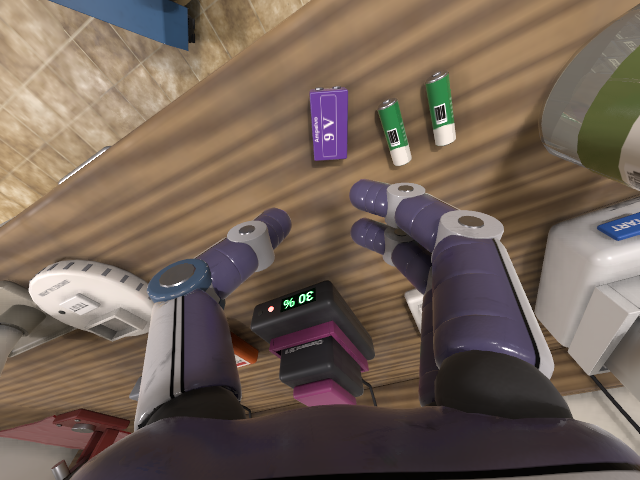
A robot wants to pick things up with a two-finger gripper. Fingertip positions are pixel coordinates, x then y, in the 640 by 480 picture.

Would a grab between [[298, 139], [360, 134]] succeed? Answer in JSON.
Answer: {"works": true}

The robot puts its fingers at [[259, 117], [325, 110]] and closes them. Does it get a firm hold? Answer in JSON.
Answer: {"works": false, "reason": "finger_hits_object"}

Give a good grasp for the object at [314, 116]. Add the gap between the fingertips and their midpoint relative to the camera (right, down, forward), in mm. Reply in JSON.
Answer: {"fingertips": [[298, 124], [360, 121]], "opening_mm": 47, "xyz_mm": [7, -90, 172]}

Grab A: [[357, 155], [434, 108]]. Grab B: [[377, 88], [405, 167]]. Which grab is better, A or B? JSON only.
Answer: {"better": "B", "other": "blocked"}

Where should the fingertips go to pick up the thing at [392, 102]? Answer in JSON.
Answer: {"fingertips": [[371, 143], [416, 120]]}

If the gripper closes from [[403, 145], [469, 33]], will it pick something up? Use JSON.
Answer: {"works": false, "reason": "blocked"}

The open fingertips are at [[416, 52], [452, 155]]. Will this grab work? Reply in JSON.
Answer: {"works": true}

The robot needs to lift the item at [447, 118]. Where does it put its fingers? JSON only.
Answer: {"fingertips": [[414, 121], [462, 97]]}

